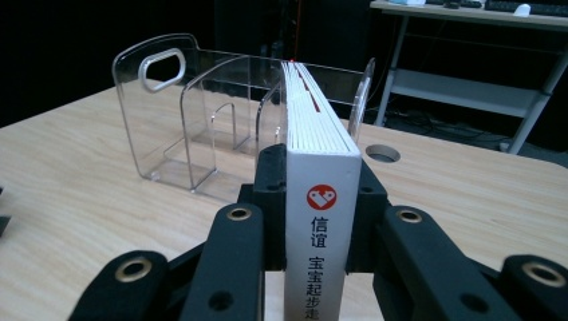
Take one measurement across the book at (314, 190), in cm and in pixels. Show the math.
Actual size ~ 1.7 cm
Edges: (287, 190), (357, 190)
Size in the image = 357 - 287 = 70 px
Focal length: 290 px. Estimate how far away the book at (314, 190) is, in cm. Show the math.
Distance from the camera = focal length * actual size / size in the image = 290 * 1.7 / 70 = 7.0 cm
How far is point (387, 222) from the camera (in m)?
0.071
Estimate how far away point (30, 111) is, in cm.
90.1
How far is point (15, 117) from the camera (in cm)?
86.9
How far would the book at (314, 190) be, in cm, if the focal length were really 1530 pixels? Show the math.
Distance from the camera = focal length * actual size / size in the image = 1530 * 1.7 / 70 = 37.2 cm
